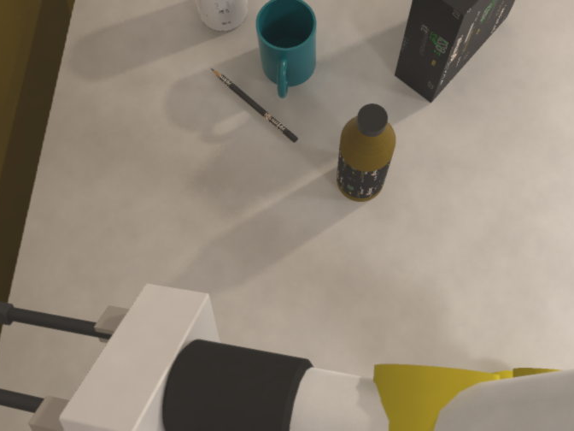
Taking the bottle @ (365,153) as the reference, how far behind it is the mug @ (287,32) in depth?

Roughly 18.8 centimetres.

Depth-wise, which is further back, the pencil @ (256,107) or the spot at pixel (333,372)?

My answer is the pencil @ (256,107).

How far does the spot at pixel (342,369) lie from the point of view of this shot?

Depth: 79.7 centimetres.

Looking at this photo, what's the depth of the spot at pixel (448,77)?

85.2 centimetres, roughly.

